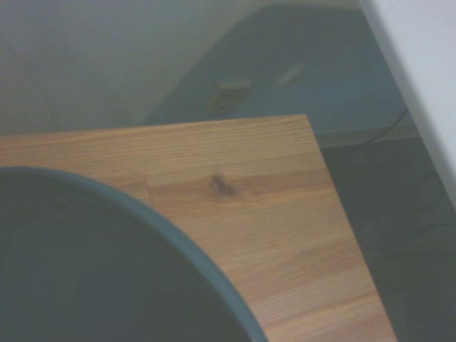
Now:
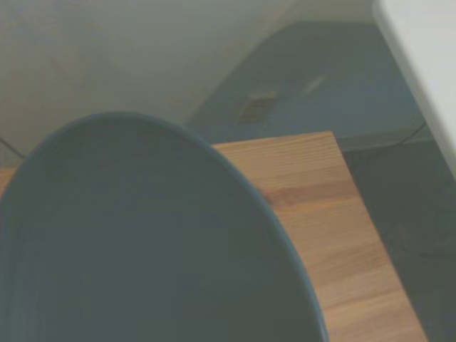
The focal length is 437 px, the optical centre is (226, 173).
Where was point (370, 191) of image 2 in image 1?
[343, 191]
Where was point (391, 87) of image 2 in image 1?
[369, 83]
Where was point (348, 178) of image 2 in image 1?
[322, 168]
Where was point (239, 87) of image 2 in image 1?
[210, 74]
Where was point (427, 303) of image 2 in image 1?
[396, 308]
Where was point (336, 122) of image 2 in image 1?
[311, 118]
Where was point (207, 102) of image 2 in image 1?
[175, 88]
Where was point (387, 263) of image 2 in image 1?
[362, 264]
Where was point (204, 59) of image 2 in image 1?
[172, 38]
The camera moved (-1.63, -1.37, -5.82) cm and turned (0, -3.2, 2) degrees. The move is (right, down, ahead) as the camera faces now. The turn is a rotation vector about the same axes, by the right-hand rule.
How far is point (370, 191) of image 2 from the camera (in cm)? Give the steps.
In image 1: (343, 191)
Lens distortion: small
With the camera's turn undone = (343, 191) rotated by (0, 3.2, -2) degrees = (370, 187)
Shift in y = 187 - 191 = -4 px, too small to triangulate
Estimated depth ~ 140.7 cm
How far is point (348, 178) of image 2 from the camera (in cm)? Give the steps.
In image 1: (322, 168)
Lens distortion: small
With the camera's turn undone = (322, 168) rotated by (0, 3.2, -2) degrees = (348, 164)
Shift in y = 164 - 178 = -14 px
Pixels from centre = 164 - 173 = -9 px
Depth = (focal length * move down - pixels from centre * move ahead) / shift = (437 * (-1.37) - (-9) * (-5.82)) / (-14) = (-598.69 - 52.38) / (-14) = -651.07 / (-14) = 46.5 cm
